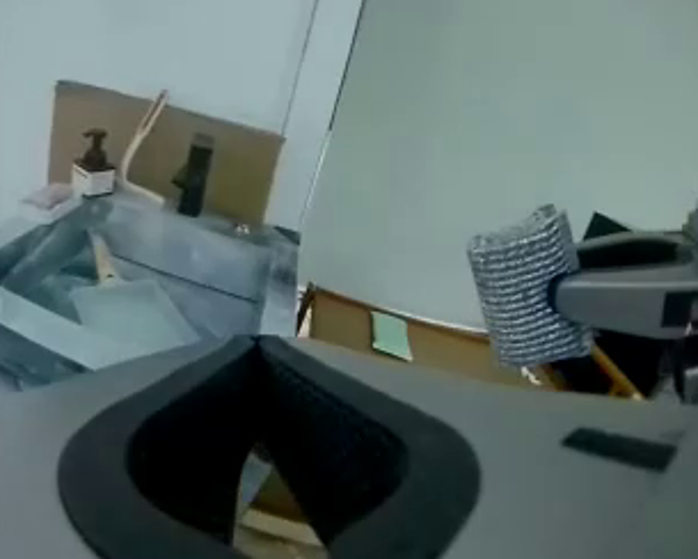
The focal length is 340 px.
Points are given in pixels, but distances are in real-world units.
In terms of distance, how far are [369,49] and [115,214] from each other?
78.7 centimetres

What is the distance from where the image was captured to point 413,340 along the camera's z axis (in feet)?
2.79

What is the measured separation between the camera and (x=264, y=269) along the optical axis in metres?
0.69

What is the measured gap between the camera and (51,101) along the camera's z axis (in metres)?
0.57

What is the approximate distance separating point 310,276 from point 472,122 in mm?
688

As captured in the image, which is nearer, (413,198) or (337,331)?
(337,331)

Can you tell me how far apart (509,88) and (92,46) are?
1.17 meters

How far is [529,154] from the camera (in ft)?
3.43

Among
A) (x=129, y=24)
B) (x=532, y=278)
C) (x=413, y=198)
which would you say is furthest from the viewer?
(x=413, y=198)

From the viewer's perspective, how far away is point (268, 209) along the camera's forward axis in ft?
2.55

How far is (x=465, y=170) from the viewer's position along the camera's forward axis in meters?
1.04

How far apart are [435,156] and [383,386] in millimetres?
1028

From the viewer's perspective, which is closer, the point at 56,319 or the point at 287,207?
the point at 56,319

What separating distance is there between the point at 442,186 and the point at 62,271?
1025 millimetres

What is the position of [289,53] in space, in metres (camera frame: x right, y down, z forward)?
(-0.107, -0.477, 0.627)

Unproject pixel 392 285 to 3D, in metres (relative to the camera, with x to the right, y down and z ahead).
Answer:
(0.143, 0.020, 1.201)

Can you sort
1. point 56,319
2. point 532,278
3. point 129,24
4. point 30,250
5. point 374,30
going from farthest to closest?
point 374,30 → point 129,24 → point 30,250 → point 56,319 → point 532,278

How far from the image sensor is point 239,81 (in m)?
0.64

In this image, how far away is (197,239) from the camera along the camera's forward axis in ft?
2.12

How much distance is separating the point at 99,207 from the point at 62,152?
268 mm

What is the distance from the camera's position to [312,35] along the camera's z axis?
0.61 meters

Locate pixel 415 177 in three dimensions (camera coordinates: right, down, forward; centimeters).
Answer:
(20.6, -29.3, 102.7)
